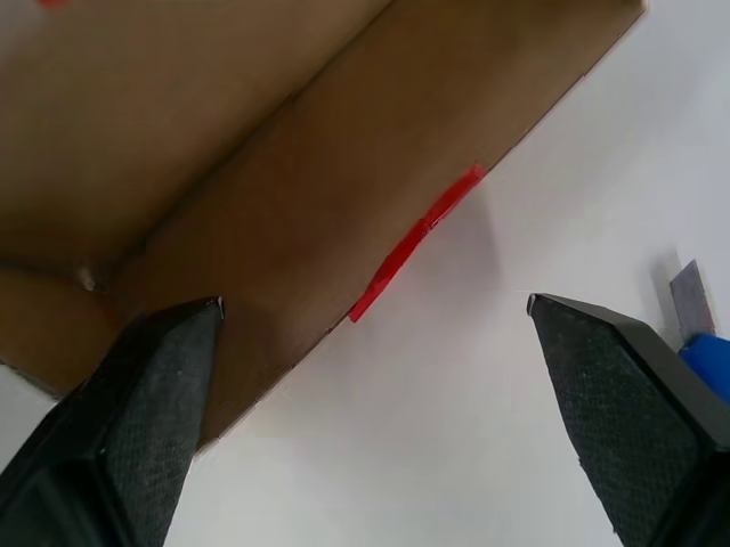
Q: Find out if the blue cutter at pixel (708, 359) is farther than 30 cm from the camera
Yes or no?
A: No.
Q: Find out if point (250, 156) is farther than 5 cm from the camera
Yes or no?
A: Yes.
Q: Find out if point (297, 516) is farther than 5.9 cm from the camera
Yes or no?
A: Yes.
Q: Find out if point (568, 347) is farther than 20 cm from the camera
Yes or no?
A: No.
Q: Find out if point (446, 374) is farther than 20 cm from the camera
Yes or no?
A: No.
